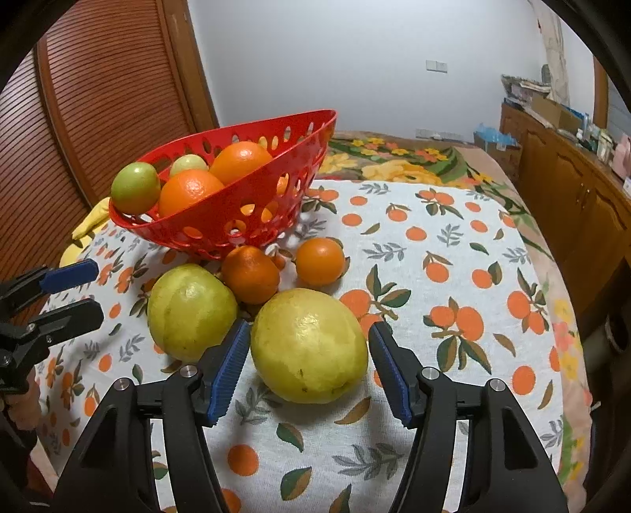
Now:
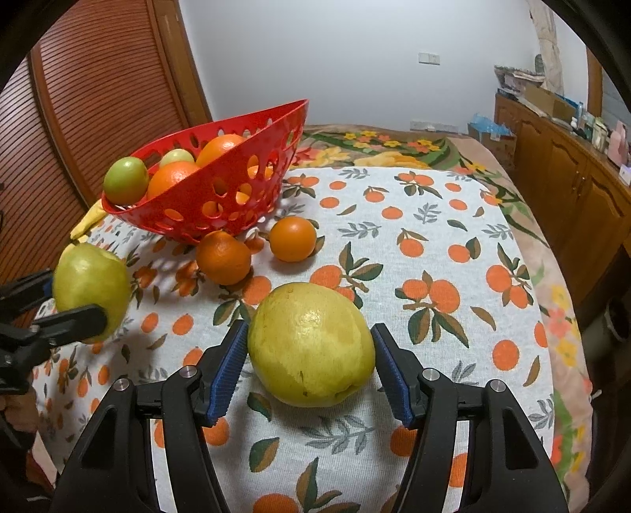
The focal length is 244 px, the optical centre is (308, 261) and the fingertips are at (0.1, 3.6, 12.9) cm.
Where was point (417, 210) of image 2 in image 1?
[440, 231]
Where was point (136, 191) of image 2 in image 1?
[146, 200]
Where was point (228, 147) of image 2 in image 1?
[249, 158]
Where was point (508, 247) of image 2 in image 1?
[527, 272]
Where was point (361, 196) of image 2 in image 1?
[383, 214]
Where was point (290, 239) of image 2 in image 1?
[318, 262]
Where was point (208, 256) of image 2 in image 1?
[237, 276]
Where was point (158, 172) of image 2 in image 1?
[171, 180]
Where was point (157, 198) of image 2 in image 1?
[176, 215]
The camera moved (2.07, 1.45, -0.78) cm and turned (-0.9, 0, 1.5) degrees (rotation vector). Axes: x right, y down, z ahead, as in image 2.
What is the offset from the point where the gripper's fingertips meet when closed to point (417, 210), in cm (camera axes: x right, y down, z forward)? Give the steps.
Match in image 1: (440, 231)
Lens distortion: too large to triangulate
Depth by eye ~ 21.7 cm
Right of the camera ~ 10.6 cm
Down from the camera ~ -5.0 cm
From the fingertips = (right, down, depth) - fingertips = (10.6, -5.0, 21.7) - (0.1, 3.6, 12.9) = (10.5, -8.6, 8.8) cm
Is that point where the fingertips would close? no
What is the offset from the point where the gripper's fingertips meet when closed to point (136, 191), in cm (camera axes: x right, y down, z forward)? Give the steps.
Match in image 1: (146, 200)
Lens distortion: too large to triangulate
Depth by eye ~ 18.7 cm
Right of the camera ~ -16.9 cm
Down from the camera ~ -6.9 cm
From the fingertips = (right, down, depth) - fingertips = (-16.9, -6.9, 18.7) - (0.1, 3.6, 12.9) = (-17.0, -10.5, 5.8) cm
Is that point where the fingertips would close? no
